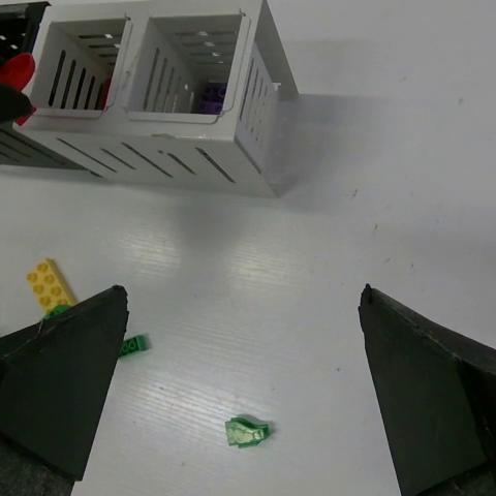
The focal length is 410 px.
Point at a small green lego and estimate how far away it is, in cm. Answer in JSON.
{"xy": [249, 432], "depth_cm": 33.3}
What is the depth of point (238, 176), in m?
0.335
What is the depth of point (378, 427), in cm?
32.1
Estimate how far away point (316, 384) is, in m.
0.340
